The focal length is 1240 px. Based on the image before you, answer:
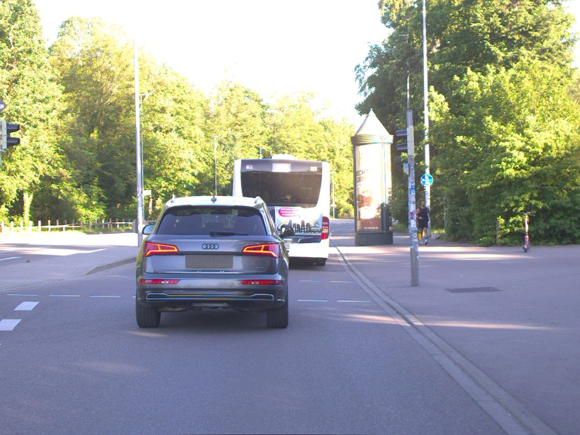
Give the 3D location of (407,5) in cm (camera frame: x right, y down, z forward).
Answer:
(695, -1247, 7350)

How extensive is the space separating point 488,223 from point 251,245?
32.2m

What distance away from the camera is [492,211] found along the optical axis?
148 feet

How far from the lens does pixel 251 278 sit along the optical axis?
14.1 meters

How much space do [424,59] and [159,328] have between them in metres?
55.9

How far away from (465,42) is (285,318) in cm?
5099

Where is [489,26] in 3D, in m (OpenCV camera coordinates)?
(10.44, -9.95, 65.32)

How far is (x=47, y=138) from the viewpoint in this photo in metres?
73.1

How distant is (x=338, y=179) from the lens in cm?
3130

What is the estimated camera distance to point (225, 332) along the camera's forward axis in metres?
14.4

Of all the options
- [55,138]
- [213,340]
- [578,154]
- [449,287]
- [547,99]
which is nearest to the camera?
[213,340]

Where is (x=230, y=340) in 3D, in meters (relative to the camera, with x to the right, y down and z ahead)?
(-0.65, 1.34, 13.58)

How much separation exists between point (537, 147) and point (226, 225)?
31.5 m

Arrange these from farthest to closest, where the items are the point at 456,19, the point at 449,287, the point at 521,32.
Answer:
the point at 456,19 → the point at 521,32 → the point at 449,287

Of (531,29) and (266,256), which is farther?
(531,29)

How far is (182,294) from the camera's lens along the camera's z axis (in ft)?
46.4

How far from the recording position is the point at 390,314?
669 inches

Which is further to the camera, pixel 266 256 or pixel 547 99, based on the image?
pixel 547 99

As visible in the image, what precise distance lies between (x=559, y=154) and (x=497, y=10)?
21.8 m

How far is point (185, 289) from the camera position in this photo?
555 inches

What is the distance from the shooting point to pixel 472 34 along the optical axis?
6411cm

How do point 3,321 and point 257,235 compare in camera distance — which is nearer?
point 257,235

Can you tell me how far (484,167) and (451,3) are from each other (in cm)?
2148
